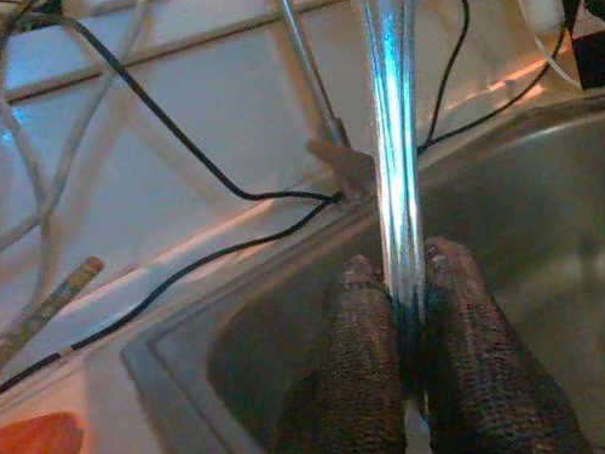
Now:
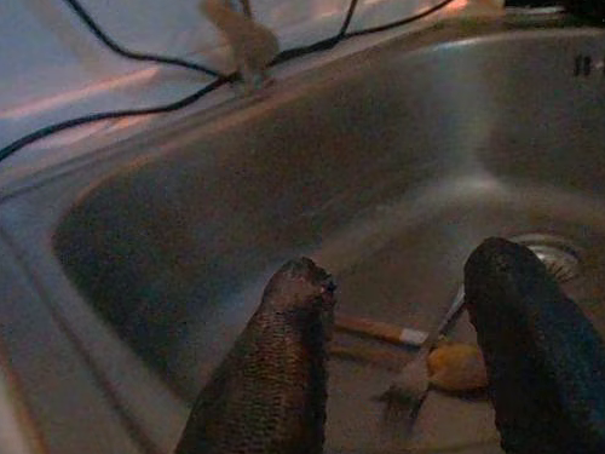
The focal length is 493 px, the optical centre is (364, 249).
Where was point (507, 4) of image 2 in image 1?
[586, 87]
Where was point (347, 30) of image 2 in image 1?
[433, 137]
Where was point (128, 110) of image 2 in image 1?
[252, 240]
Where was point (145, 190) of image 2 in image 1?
[273, 313]
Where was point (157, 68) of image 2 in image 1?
[272, 201]
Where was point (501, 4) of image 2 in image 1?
[579, 88]
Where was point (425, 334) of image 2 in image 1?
hidden
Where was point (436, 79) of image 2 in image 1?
[526, 168]
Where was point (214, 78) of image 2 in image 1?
[321, 201]
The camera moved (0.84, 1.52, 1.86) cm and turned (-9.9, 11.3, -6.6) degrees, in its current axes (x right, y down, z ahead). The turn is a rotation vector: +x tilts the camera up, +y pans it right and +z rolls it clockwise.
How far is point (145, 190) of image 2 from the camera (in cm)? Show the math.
In image 1: (273, 313)
Lens distortion: small
Without the rotation = (273, 313) rotated by (9.9, -11.3, 6.6) degrees = (166, 211)
Disparity in x = 166 - 145 = 21 px
Pixels from centre = 166 - 364 = -198 px
Depth = (focal length * move right - pixels from centre * move ahead) / disparity = (493 * 0.84 - (-198) * 1.86) / 21 = (414.12 - (-368.28)) / 21 = 782.4 / 21 = 37.3 cm
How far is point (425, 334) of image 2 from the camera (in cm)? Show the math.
In image 1: hidden, so can't triangulate
Depth by eye: about 41.4 cm
